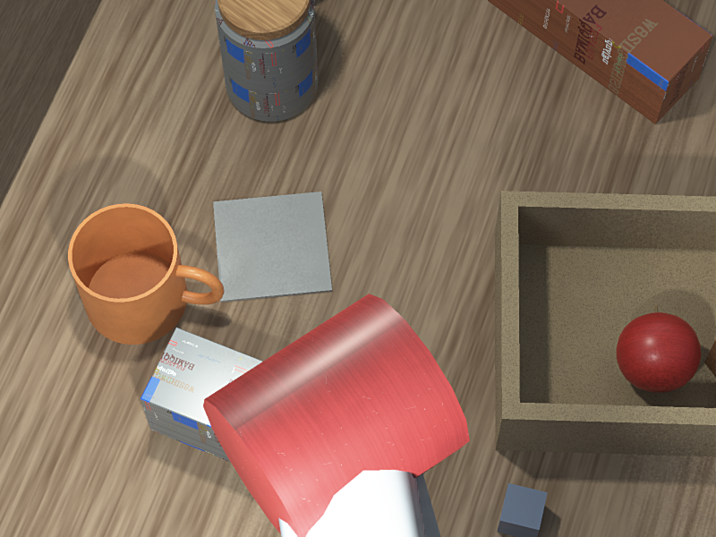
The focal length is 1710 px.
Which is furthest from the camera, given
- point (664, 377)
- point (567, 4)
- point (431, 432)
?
point (567, 4)

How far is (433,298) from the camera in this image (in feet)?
4.775

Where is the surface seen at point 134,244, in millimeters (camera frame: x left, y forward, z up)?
(190, 1458, 20)

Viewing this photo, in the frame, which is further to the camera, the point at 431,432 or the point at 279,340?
the point at 279,340

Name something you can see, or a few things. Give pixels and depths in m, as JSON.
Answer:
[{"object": "cube", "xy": [522, 511], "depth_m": 1.343}]

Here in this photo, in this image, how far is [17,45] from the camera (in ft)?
7.625

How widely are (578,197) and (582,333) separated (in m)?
0.117

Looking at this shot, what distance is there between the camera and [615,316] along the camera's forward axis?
1445 mm

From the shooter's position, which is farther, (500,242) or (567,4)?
(567,4)

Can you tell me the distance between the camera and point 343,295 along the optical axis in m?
1.457

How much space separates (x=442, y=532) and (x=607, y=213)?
0.295 metres

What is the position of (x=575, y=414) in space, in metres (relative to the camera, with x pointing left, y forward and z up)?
(-0.169, 1.331, -0.114)

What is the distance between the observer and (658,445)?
137.4 cm

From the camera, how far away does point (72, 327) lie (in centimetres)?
144.5

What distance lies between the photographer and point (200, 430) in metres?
1.350

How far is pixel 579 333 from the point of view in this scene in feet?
4.718

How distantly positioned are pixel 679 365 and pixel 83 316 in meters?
0.498

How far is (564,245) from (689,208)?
0.392ft
